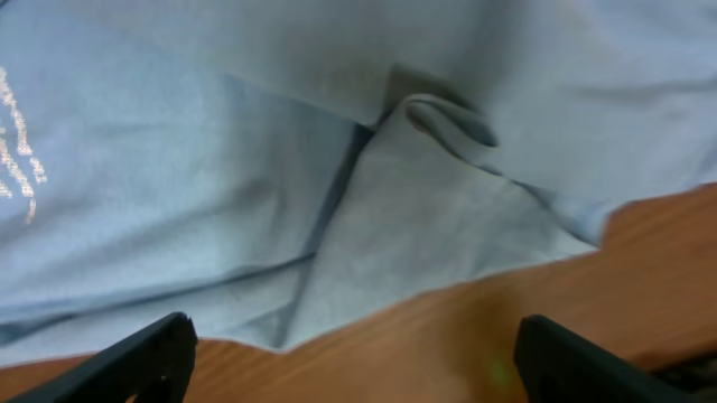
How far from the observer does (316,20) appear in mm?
134

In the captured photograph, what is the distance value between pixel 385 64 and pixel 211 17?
6.7 centimetres

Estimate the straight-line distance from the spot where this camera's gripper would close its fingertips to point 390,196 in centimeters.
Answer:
8.6

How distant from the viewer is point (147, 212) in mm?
169

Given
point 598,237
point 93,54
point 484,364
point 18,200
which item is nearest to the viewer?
point 93,54

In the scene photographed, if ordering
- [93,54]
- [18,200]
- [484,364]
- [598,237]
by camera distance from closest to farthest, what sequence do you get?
1. [93,54]
2. [18,200]
3. [598,237]
4. [484,364]

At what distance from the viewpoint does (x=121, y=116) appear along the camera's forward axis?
14.7 centimetres

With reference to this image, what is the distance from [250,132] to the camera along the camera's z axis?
15.3 centimetres

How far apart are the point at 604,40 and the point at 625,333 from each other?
18.0 cm

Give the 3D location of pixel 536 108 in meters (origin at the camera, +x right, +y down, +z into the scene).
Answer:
(0.076, -0.039, 0.153)

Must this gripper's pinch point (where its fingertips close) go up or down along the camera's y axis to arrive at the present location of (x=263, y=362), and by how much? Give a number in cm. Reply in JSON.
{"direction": "down", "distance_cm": 6.5}

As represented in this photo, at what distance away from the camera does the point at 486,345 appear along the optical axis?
222mm

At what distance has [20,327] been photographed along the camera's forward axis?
20.1 cm

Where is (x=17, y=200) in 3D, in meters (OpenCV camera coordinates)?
(-0.153, 0.000, 0.163)

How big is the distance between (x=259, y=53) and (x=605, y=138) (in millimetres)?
153

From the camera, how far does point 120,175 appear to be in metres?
0.159

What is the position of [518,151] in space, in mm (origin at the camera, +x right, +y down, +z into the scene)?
(73, -22, 162)

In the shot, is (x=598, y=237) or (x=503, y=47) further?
(x=598, y=237)

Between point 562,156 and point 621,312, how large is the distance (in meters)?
0.118

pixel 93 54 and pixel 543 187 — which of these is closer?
pixel 93 54

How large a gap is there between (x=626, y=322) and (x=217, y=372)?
0.252 metres

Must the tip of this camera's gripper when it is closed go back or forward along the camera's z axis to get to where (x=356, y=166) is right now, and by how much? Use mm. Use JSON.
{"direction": "forward", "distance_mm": 68}

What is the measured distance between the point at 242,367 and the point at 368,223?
128mm

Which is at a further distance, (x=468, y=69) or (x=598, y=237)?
(x=598, y=237)

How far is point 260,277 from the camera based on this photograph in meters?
0.190

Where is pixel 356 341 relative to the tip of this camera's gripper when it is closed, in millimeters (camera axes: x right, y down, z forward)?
(1, 50, 122)

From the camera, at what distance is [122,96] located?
0.471 ft
